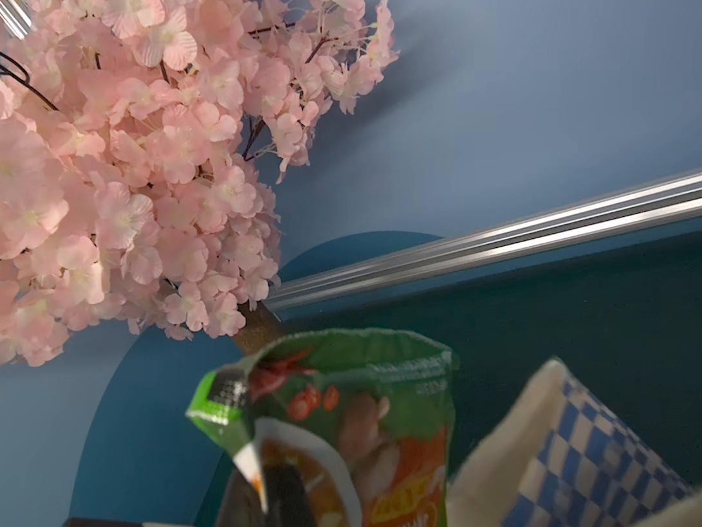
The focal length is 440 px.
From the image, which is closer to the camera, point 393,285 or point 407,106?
point 407,106

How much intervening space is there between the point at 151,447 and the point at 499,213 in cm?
55.7

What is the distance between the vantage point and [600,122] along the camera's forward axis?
1.652ft

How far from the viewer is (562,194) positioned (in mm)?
559

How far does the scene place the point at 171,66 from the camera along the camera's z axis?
11.27 inches

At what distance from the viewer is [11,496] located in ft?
1.482

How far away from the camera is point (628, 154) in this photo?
517 millimetres

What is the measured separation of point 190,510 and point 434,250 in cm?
50.3

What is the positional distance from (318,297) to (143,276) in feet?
1.472

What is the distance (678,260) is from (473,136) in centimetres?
23.9

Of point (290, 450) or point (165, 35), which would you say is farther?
point (165, 35)

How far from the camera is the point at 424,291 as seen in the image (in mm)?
681

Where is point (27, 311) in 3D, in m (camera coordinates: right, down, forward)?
(-0.203, 0.028, 0.235)

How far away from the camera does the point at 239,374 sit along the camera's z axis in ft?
0.267

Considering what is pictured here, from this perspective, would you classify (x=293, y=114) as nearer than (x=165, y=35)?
No

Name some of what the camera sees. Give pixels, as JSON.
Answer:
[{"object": "green condiment packet", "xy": [385, 421]}]

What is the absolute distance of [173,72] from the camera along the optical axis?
1.011 ft

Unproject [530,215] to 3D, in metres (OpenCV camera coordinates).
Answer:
(0.201, -0.054, 0.584)
